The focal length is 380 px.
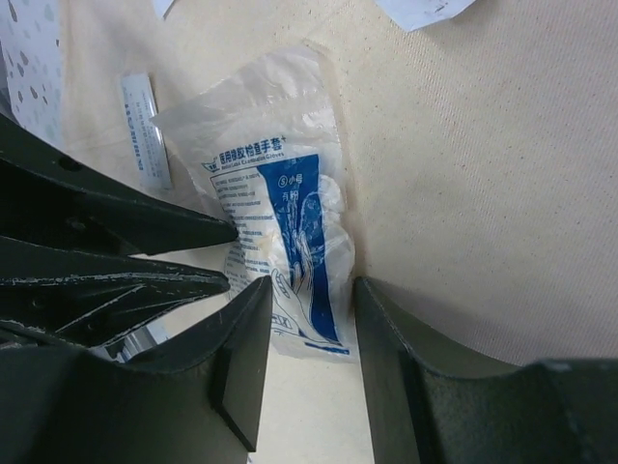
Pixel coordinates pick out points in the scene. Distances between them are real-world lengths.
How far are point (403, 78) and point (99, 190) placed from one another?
0.134 metres

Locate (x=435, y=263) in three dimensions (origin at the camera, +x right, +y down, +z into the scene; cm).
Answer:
(3.8, 0.8, 12.0)

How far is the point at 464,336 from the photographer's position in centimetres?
12.1

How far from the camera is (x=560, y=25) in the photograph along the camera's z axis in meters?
0.082

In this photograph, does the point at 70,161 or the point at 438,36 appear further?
the point at 70,161

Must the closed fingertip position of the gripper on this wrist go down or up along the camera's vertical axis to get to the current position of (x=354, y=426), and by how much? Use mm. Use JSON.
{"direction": "down", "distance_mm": 69}

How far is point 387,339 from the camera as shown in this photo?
86 mm

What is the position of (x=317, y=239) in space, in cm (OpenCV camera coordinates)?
(0.0, 0.0, 13.9)

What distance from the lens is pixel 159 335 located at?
0.338 m

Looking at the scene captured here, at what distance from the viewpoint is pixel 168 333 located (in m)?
0.321

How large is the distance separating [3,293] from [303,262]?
4.68 inches

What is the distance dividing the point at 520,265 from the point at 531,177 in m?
0.024

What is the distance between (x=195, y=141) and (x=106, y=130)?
0.114 metres

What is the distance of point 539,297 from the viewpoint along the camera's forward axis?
10.2 cm

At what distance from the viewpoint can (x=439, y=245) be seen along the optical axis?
0.118 m

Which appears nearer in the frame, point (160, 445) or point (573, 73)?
point (160, 445)

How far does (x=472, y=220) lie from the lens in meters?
0.108

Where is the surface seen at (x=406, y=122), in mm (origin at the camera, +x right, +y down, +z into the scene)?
(27, -34, 113)

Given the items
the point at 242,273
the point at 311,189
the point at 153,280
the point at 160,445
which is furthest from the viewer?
the point at 242,273

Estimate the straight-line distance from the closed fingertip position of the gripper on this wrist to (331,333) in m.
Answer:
0.020

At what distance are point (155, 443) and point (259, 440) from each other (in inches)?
8.88

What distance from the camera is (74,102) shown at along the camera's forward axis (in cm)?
28.9

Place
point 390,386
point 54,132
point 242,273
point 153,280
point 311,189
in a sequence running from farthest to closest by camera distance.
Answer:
point 54,132 > point 242,273 > point 153,280 > point 311,189 > point 390,386

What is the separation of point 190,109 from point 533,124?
152 millimetres

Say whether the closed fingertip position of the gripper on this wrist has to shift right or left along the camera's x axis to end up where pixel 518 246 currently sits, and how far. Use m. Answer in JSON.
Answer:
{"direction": "right", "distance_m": 0.056}

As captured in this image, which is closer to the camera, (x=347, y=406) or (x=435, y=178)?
(x=435, y=178)

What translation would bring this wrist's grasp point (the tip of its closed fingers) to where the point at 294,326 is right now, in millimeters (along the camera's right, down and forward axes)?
(-8, 19, 10)
